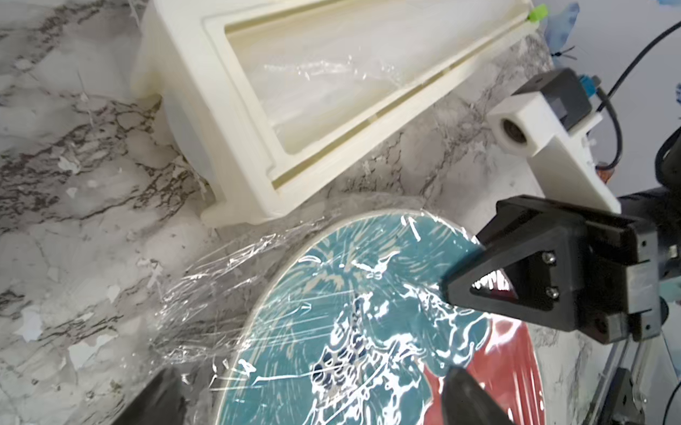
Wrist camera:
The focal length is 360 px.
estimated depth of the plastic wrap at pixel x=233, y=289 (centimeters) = 20
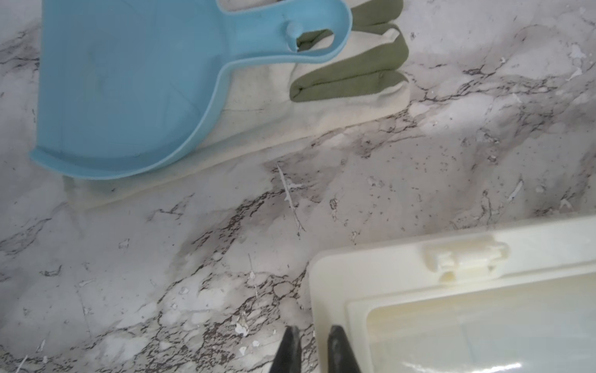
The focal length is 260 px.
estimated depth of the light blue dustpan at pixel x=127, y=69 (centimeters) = 18
